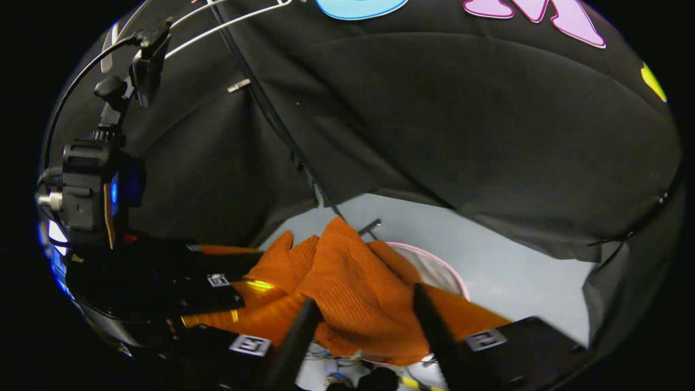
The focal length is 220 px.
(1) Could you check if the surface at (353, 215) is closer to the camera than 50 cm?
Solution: No.
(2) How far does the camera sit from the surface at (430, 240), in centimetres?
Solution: 91.7
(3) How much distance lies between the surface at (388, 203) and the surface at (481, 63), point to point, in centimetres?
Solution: 87.1
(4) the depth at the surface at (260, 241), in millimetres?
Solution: 1450
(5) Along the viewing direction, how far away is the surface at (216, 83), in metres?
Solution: 0.626
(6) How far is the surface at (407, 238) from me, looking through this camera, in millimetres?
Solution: 975
